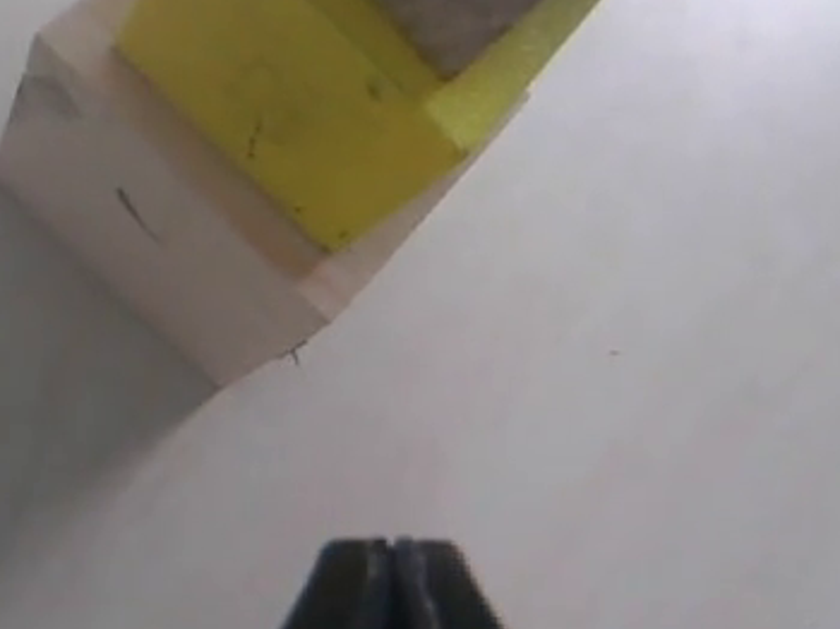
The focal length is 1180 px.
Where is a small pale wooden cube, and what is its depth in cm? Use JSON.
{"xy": [109, 164], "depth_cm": 25.0}
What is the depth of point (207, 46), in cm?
21.1
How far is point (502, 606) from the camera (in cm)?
32.6
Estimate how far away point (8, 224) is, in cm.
29.5
